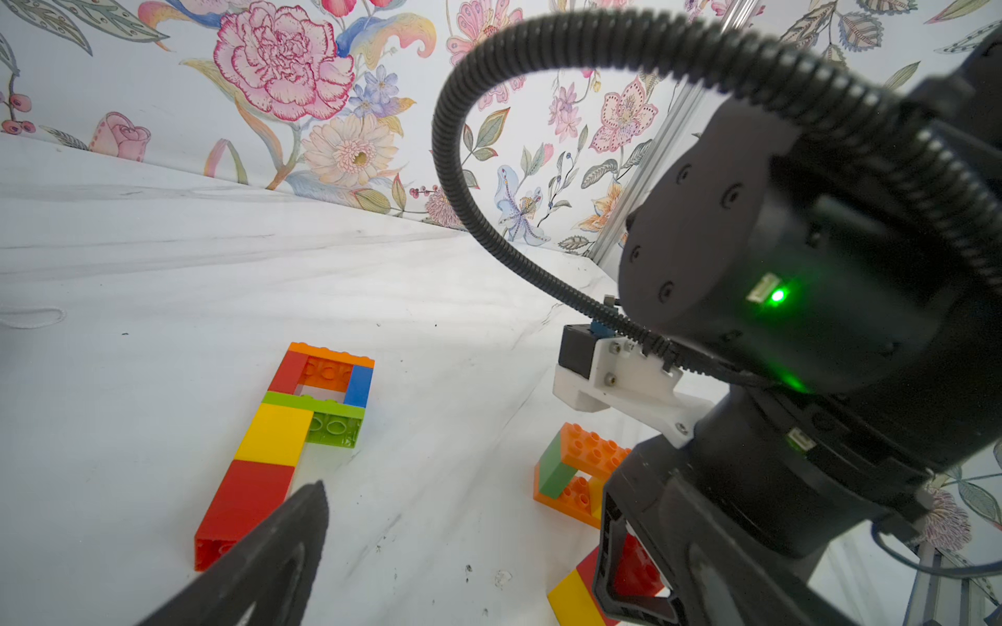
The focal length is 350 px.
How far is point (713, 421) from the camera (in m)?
0.152
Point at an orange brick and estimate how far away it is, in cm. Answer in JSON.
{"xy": [593, 455], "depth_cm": 26.3}
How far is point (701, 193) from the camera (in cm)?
9.2
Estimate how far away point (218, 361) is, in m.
0.267
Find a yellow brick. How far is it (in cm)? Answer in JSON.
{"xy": [273, 442], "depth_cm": 20.6}
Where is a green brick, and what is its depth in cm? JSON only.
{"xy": [555, 472], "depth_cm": 26.8}
